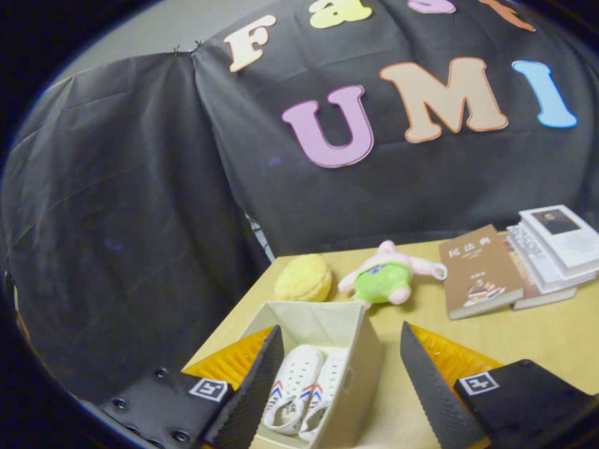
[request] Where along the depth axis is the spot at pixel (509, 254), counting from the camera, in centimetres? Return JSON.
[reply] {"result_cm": 35.6}
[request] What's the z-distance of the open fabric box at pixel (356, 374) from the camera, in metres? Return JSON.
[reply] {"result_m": 0.242}
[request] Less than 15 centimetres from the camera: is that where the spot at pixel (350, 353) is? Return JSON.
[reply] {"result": false}
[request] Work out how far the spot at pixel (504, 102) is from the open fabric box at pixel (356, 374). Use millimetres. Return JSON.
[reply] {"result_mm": 883}
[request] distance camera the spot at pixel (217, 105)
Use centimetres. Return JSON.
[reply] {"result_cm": 87.1}
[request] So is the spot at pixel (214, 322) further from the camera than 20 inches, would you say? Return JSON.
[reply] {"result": true}
